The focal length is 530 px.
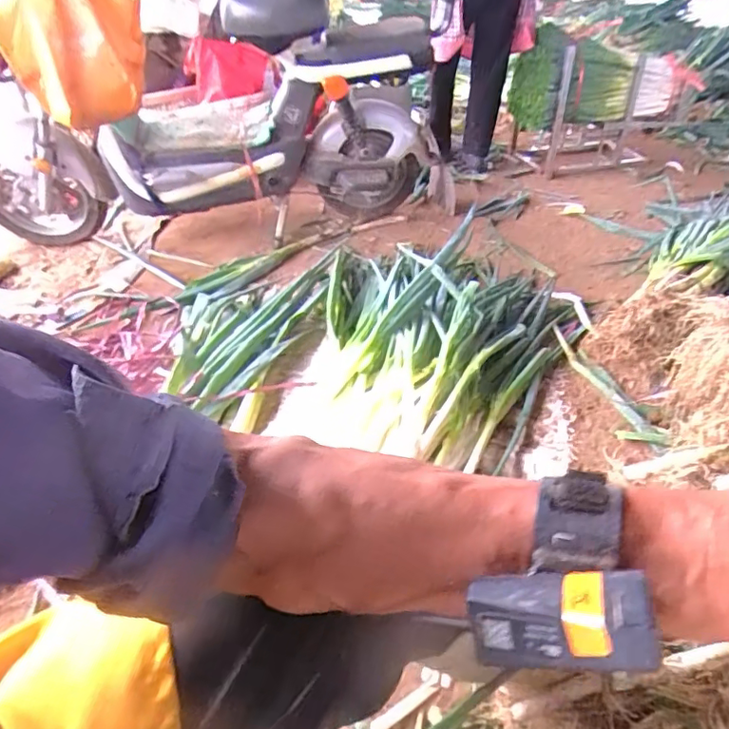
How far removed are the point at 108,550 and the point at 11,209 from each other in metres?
1.997

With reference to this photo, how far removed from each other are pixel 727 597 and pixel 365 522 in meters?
0.156

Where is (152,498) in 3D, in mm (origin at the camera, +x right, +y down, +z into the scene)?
(-89, 57, 230)

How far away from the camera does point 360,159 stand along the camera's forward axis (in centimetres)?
191.9

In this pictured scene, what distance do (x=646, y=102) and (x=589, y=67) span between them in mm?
293

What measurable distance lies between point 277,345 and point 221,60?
1894mm

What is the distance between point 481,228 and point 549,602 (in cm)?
177.8

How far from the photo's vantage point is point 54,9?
1387 millimetres

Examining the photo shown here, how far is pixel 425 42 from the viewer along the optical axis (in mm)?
1828

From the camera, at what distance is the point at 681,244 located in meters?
1.401

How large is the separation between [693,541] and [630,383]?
0.980 meters

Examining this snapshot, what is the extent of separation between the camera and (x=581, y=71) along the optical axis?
6.445 feet

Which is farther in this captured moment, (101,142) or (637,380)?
(101,142)

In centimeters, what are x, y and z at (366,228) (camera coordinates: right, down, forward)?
(1.1, -48.0, 190.1)

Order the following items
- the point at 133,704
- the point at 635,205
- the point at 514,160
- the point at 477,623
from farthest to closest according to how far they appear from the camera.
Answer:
the point at 514,160 > the point at 635,205 > the point at 133,704 > the point at 477,623

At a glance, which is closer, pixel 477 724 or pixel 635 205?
pixel 477 724

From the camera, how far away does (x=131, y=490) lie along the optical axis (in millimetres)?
227

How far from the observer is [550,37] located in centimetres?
202.8

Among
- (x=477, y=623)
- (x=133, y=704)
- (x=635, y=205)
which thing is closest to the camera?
(x=477, y=623)

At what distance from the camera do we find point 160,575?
0.783 ft

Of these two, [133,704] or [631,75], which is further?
[631,75]

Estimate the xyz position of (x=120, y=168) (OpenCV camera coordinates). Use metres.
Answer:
(-0.746, -0.601, 1.707)

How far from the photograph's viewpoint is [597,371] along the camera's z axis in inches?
43.96
